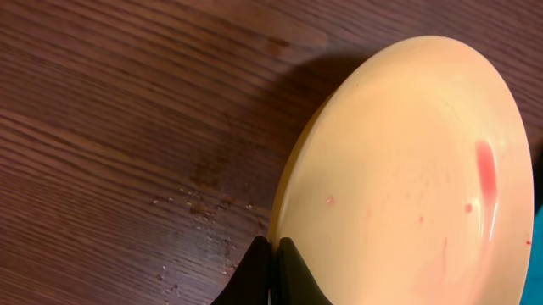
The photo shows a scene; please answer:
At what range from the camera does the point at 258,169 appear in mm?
189

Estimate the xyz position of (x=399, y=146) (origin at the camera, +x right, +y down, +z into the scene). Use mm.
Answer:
(56, -3, 122)

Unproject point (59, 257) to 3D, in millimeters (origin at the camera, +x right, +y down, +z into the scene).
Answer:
(-154, 75, 197)

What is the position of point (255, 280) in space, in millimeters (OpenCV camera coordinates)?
(-4, 30, 65)

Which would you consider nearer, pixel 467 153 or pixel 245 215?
pixel 467 153

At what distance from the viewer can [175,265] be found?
19.9 centimetres

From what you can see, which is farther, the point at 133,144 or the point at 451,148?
the point at 133,144

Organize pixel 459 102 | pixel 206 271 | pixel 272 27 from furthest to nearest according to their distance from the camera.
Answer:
1. pixel 206 271
2. pixel 272 27
3. pixel 459 102

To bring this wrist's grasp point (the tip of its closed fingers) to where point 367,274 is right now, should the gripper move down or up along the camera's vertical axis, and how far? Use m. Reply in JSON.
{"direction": "down", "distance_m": 0.020}

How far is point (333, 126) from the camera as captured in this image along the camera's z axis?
10.4 centimetres

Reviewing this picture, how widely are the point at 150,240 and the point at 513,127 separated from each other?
0.765ft

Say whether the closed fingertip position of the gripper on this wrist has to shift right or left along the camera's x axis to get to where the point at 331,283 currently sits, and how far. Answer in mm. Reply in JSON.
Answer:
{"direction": "right", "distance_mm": 25}

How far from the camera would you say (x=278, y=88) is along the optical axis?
181 millimetres

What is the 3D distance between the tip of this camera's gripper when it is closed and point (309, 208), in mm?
20

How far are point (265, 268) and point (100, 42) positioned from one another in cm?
18.1

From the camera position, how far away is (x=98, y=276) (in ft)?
0.655

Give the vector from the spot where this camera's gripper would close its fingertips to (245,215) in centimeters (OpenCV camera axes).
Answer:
(-1.8, 1.0, 9.9)

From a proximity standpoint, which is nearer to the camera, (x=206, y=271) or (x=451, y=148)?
(x=451, y=148)

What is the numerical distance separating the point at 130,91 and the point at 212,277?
0.468ft

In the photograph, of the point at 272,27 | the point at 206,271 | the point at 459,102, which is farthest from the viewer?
the point at 206,271

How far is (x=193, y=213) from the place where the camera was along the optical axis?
19.3 cm

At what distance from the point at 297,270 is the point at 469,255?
0.136 m

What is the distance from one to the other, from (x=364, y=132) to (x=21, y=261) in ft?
0.817

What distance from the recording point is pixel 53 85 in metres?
0.178

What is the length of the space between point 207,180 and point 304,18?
0.124 meters

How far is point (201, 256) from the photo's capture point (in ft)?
0.651

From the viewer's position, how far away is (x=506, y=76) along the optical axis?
182 millimetres
